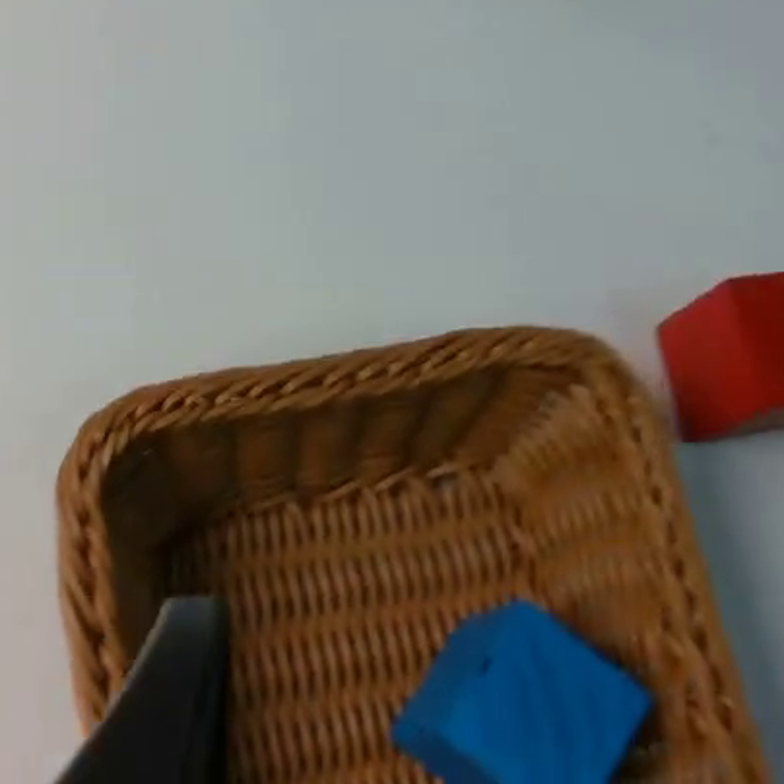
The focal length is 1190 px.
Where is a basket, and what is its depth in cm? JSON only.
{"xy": [288, 387], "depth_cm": 37.5}
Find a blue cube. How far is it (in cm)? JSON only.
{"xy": [517, 705], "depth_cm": 35.5}
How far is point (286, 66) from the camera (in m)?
0.492
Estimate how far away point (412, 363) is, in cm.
38.5
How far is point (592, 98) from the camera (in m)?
0.511
